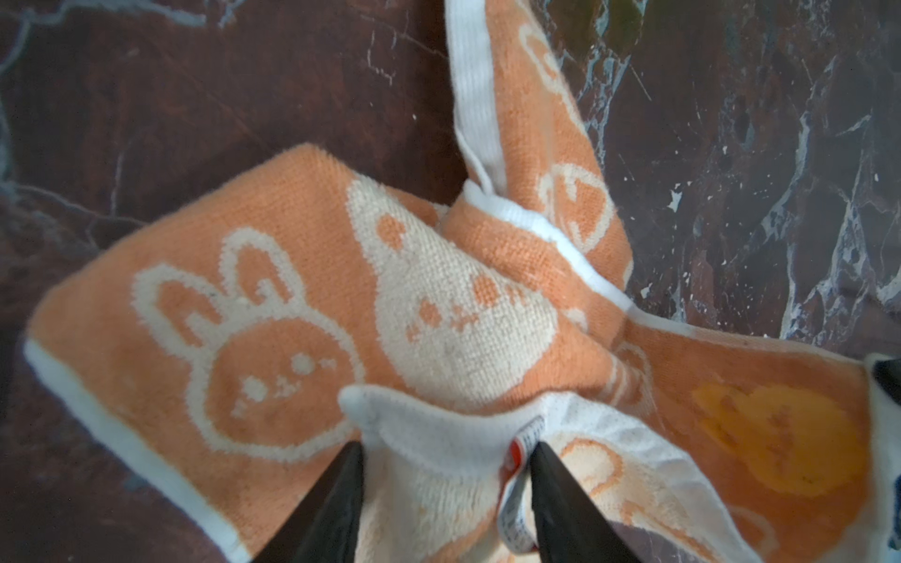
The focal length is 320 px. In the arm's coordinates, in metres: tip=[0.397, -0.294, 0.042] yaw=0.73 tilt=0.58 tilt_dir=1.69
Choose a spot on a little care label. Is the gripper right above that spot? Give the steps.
Little care label: pixel (516, 498)
Where the gripper would land: (446, 463)
Offset right in the picture ≈ 0.016 m
Offset up in the picture ≈ -0.005 m
Picture right, in the arm's axes = (cos(yaw), sin(yaw)) = (cos(0.73), sin(0.73)) = (0.745, 0.667)
Picture up, in the arm's axes = (-sin(yaw), cos(yaw)) = (-0.667, 0.745)
Move = offset right × picture right + offset up × picture up = 0.016 × (0.745, 0.667) + (-0.005) × (-0.667, 0.745) = (0.015, 0.007) m
Target = tip + move = (0.397, -0.294) + (0.015, 0.007) = (0.412, -0.287) m
Length of the move = √(0.015² + 0.007²) = 0.017 m
Lined up (within 0.02 m)? 0.017 < 0.02, so yes
